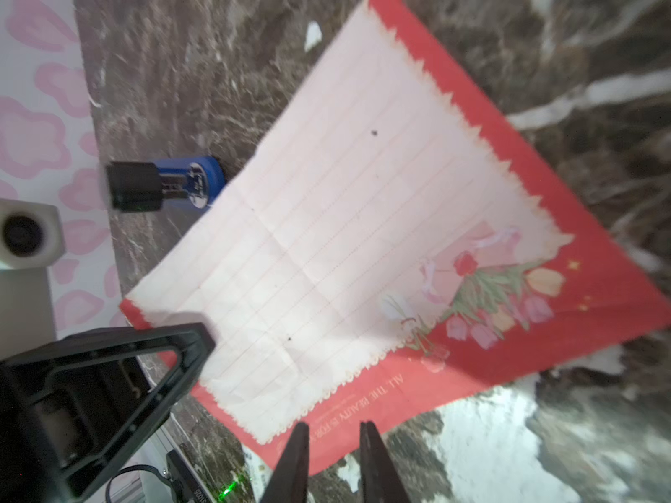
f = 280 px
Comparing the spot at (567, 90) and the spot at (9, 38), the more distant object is the spot at (9, 38).
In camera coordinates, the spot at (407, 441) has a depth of 13.3 cm.
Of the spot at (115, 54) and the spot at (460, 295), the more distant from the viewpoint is the spot at (115, 54).
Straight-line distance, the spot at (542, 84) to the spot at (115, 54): 34.8 cm.
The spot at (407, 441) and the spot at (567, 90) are 14.0 cm apart.
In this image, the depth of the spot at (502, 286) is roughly 9.6 cm.
